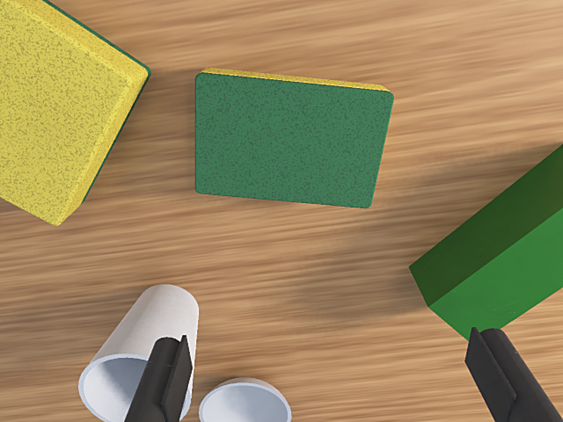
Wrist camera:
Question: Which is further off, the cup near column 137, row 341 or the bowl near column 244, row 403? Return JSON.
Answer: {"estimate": "bowl"}

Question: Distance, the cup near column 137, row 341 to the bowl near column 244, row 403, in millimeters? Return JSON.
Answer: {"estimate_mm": 157}

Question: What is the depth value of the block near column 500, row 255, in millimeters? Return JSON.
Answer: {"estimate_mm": 242}

